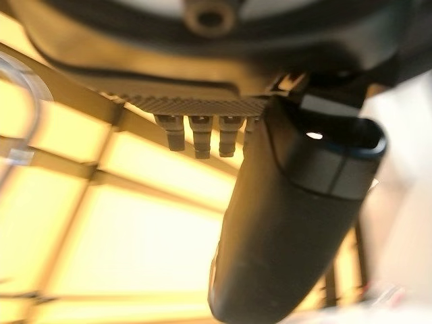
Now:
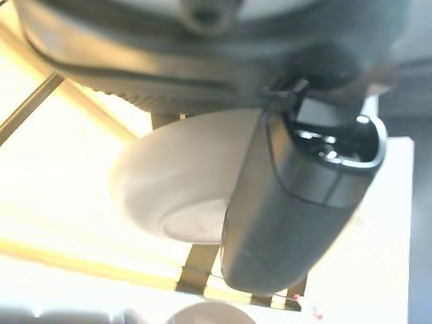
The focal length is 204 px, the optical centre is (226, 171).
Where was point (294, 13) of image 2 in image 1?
on the gripper
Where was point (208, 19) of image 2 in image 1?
on the gripper
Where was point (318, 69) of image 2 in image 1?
on the gripper
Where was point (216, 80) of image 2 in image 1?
on the gripper
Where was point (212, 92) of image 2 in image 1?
on the gripper
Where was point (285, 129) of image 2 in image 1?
on the gripper
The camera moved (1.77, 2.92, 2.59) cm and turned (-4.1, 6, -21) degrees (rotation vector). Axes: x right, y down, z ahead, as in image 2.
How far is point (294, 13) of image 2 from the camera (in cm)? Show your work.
Match in image 1: it moves with the camera, so can't triangulate
Estimated depth ~ 4.3 cm
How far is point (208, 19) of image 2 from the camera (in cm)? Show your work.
Match in image 1: it moves with the camera, so can't triangulate
Estimated depth ~ 4.2 cm
